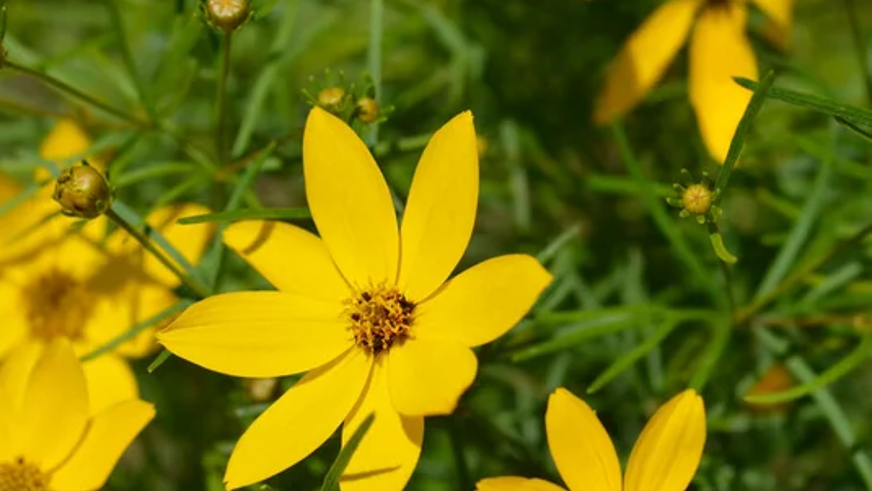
<question>Work out how long the yellow flower located at <361, 314> is.
a) 2 inches b) 3 inches</question>
<answer>a) 2 inches</answer>
<question>Depth reading at the green stem located at <79, 95>?
a) 3 inches b) 5 inches c) 2 inches d) 8 inches</question>
<answer>d) 8 inches</answer>
